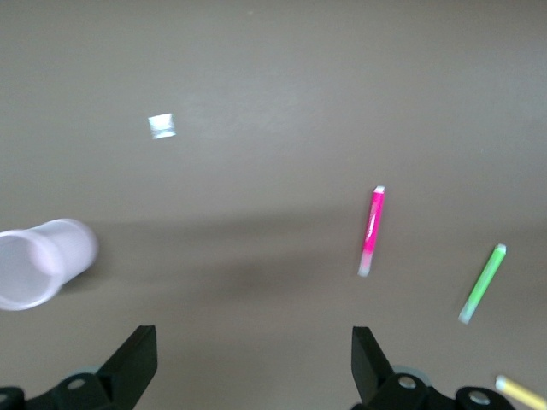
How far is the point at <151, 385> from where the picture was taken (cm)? Somewhere near 50.0 centimeters.
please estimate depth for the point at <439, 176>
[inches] Around 19.3 inches.
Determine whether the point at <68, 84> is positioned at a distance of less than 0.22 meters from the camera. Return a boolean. false
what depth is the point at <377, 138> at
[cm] Close to 47.3 centimeters.
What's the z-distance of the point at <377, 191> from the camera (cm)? It's roughly 48.0 centimeters from the lens.
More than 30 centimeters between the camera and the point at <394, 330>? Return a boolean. true
